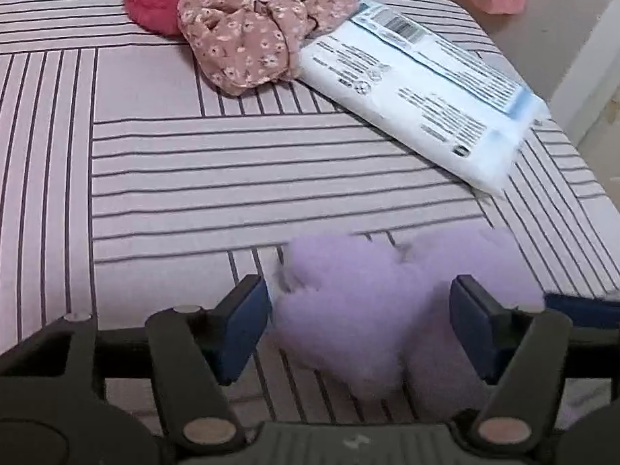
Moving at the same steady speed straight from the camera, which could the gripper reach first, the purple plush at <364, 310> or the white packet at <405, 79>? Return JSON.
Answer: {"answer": "the purple plush"}
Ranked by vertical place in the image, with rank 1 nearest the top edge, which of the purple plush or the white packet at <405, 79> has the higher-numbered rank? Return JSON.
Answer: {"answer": "the purple plush"}
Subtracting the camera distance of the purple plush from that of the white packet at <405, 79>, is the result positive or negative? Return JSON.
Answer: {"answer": "positive"}
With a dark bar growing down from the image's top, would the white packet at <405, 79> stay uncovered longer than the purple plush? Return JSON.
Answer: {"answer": "no"}
